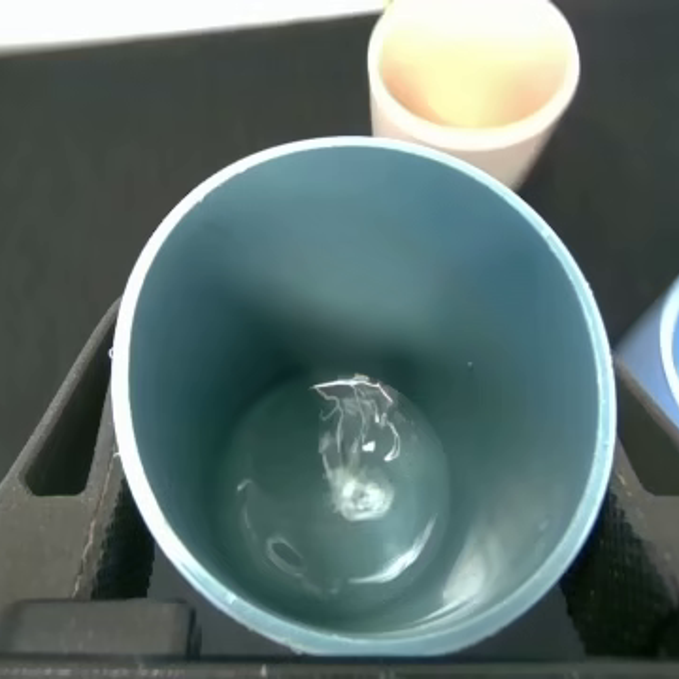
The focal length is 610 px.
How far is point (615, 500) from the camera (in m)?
0.079
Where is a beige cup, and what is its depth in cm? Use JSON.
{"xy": [470, 57], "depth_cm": 26.2}
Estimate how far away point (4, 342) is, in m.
0.339
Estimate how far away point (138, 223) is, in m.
0.356
